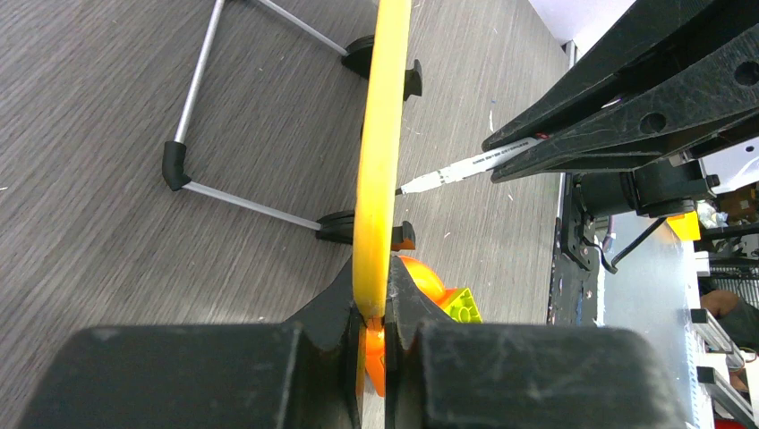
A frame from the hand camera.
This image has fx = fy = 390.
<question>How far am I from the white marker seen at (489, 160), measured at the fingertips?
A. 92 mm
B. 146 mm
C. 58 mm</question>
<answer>A</answer>
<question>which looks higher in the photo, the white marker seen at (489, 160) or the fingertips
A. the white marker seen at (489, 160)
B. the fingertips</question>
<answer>A</answer>
